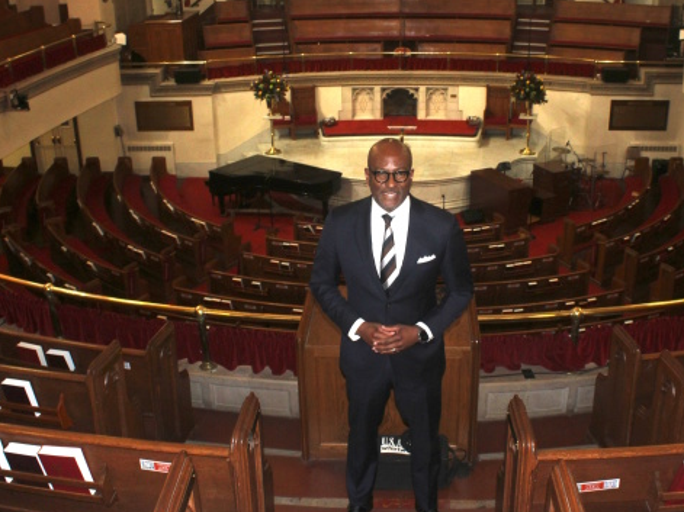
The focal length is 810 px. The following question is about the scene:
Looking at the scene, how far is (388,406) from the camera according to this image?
4598mm

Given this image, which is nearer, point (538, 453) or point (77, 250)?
point (538, 453)

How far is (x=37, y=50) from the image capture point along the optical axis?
477 inches

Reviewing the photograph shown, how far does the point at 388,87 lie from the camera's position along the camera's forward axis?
16313 mm

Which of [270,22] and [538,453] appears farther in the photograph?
[270,22]

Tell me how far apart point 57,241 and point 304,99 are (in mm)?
7326

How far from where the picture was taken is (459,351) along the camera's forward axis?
170 inches

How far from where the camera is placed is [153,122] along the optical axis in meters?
15.9

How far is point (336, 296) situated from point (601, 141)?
13.1 meters

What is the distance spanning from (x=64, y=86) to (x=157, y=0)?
6.79 m

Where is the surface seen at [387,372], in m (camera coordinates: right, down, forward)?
(0.21, 0.52, 3.67)

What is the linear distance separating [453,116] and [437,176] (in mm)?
2775

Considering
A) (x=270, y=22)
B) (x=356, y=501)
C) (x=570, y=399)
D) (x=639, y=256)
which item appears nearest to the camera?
(x=356, y=501)

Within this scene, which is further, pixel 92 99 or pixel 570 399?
pixel 92 99

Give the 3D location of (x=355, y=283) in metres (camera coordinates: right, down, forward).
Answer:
(0.06, 0.12, 3.68)

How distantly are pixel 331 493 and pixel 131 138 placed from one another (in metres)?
12.8

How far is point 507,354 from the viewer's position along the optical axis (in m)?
5.70

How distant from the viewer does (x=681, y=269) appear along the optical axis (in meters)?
9.28

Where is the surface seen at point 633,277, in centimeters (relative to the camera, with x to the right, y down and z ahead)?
(335, 25, 913)

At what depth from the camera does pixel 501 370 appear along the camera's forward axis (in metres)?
5.72

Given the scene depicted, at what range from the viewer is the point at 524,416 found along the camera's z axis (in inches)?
133

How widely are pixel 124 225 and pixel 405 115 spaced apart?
250 inches

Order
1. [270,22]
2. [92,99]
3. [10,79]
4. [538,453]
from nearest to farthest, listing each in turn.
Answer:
1. [538,453]
2. [10,79]
3. [92,99]
4. [270,22]
